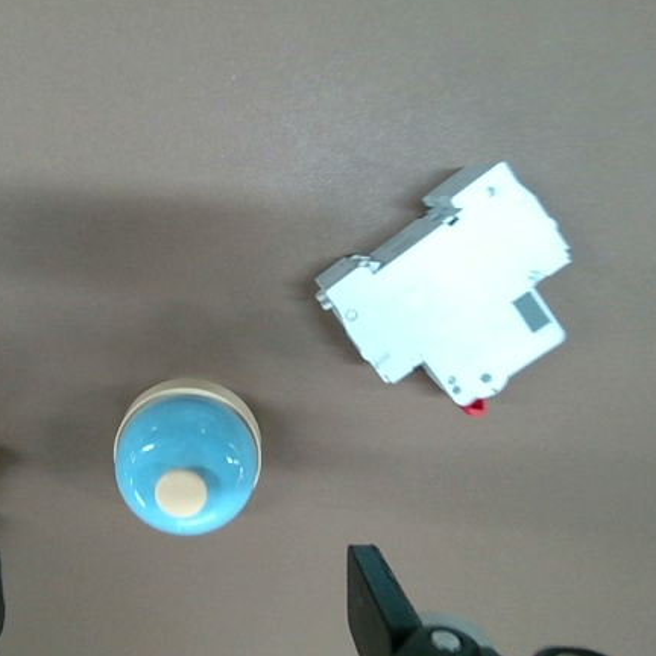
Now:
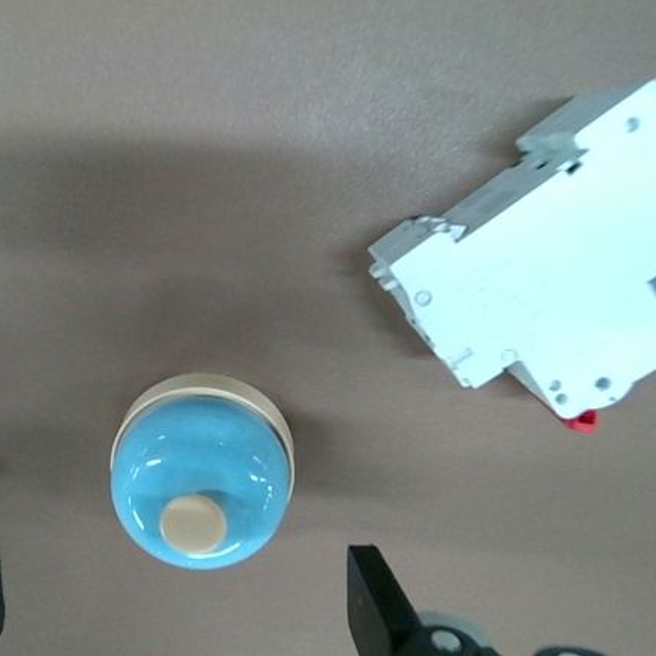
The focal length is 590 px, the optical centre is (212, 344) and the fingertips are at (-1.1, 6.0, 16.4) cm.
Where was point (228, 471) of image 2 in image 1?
[208, 454]
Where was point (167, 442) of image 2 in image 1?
[159, 432]
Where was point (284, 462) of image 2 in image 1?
[253, 446]
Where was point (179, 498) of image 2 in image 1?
[170, 475]
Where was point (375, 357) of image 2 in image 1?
[323, 364]
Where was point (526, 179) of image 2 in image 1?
[424, 228]
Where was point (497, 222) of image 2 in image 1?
[401, 259]
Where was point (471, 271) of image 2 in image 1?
[385, 295]
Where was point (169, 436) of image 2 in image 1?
[160, 427]
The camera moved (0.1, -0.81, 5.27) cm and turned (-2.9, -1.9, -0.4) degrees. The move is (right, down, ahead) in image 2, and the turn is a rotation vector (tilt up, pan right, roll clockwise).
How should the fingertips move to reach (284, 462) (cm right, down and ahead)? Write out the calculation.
In image 1: (253, 446)
Lens distortion: small
Corrected for the turn = (253, 446) rotated by (2.9, 1.9, 0.4) degrees = (272, 416)
Shift in y = 416 - 462 = -46 px
Pixels from centre = 416 - 344 = 72 px
Depth = (focal length · move down - pixels from centre · move ahead) / shift = (590 · (-0.81) - 72 · 5.27) / (-46) = (-477.9 - 379.44) / (-46) = -857.34 / (-46) = 18.6 cm
Right of the camera = (x - centre x) · depth / focal length = (284 - 212) · 18.6 / 590 = 2.3 cm
Down from the camera = (y - centre y) · depth / focal length = (462 - 344) · 18.6 / 590 = 3.7 cm
Offset = (right, down, depth) - fingertips = (2.3, 3.7, 18.6) - (-1.1, 6.0, 16.4) = (3.4, -2.3, 2.2) cm
Is that point where the fingertips would close? no
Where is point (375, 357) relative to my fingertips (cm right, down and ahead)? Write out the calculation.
In image 1: (323, 364)
Lens distortion: small
Corrected for the turn = (323, 364) rotated by (2.9, 1.9, 0.4) degrees = (343, 335)
Shift in x = 343 - 375 = -32 px
Pixels from centre = 343 - 212 = 131 px
Depth = (focal length · move right - pixels from centre · move ahead) / shift = (590 · 0.1 - 131 · 5.27) / (-32) = (59 - 690.37) / (-32) = -631.37 / (-32) = 19.7 cm
Right of the camera = (x - centre x) · depth / focal length = (375 - 212) · 19.7 / 590 = 5.4 cm
Down from the camera = (y - centre y) · depth / focal length = (357 - 344) · 19.7 / 590 = 0.4 cm
Offset = (right, down, depth) - fingertips = (5.4, 0.4, 19.7) - (-1.1, 6.0, 16.4) = (6.5, -5.6, 3.3) cm
Is that point where the fingertips would close? no
